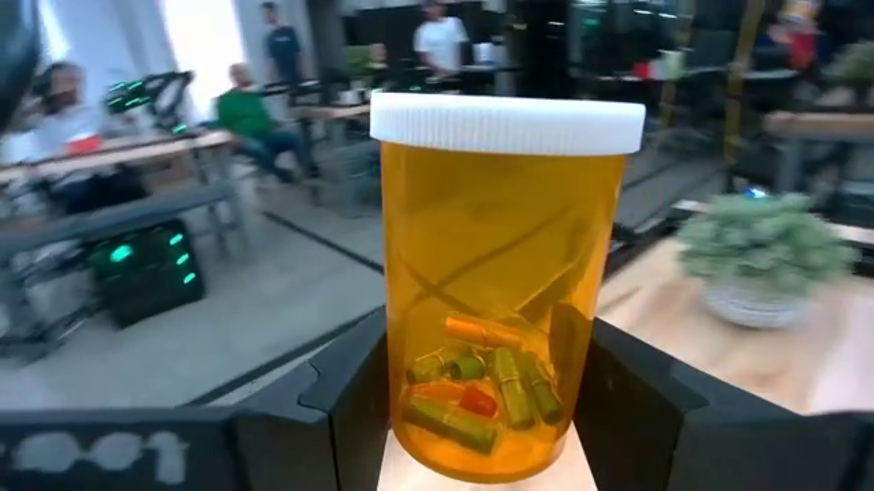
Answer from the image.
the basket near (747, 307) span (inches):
4.5
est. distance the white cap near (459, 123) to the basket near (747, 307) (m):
0.524
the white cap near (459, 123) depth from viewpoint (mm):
69
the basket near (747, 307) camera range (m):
0.470
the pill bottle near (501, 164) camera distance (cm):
7.0
